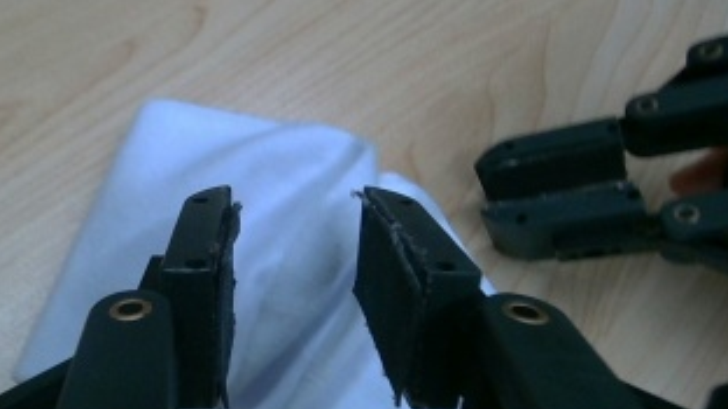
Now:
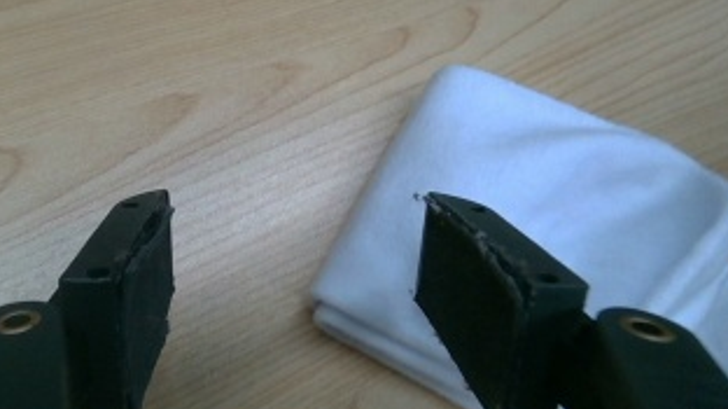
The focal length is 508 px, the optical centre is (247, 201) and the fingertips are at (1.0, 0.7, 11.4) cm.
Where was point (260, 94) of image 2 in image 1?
out of view
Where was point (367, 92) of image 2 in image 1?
[91, 111]
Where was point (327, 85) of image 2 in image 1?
[49, 114]
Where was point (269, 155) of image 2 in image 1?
out of view
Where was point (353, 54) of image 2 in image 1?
[76, 78]
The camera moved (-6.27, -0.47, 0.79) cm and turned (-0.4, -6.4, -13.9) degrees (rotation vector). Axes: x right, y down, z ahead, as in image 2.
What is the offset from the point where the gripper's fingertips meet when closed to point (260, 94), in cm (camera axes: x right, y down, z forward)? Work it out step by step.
In image 1: out of view, so can't triangulate
Estimated depth ~ 15.5 cm
Right of the camera = (x - centre x) * depth / focal length = (260 - 247) * 15.5 / 508 = 0.4 cm
Down from the camera = (y - centre y) * depth / focal length = (94 - 201) * 15.5 / 508 = -3.3 cm
Offset = (right, down, depth) - fingertips = (0.4, -3.3, 15.5) - (1.0, 0.7, 11.4) = (-0.6, -4.0, 4.1) cm
Between the fingers? no
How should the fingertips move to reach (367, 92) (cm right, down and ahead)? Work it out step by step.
In image 1: (91, 111)
Lens distortion: small
Without the rotation = (91, 111) rotated by (0.4, 6.4, 13.9) degrees = (176, 82)
Disparity in x = 176 - 367 = -191 px
Pixels from centre = 176 - 247 = -71 px
Depth = (focal length * move right - pixels from centre * move ahead) / disparity = (508 * (-6.27) - (-71) * 0.79) / (-191) = (-3185.16 - (-56.09)) / (-191) = -3129.07 / (-191) = 16.4 cm
Right of the camera = (x - centre x) * depth / focal length = (367 - 247) * 16.4 / 508 = 3.9 cm
Down from the camera = (y - centre y) * depth / focal length = (92 - 201) * 16.4 / 508 = -3.5 cm
Offset = (right, down, depth) - fingertips = (3.9, -3.5, 16.4) - (1.0, 0.7, 11.4) = (2.9, -4.2, 5.0) cm
Between the fingers? no
